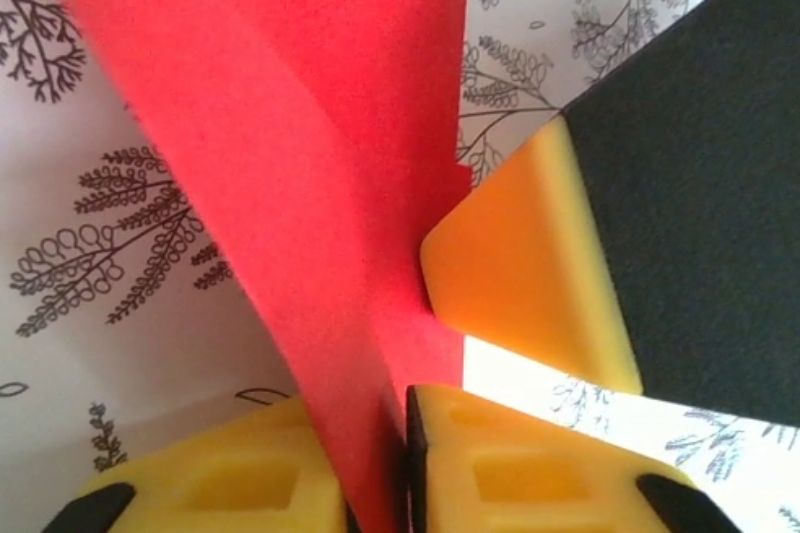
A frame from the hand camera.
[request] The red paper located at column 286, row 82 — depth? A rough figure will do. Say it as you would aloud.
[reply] nine centimetres
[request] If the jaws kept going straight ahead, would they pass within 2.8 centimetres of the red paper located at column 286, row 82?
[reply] no
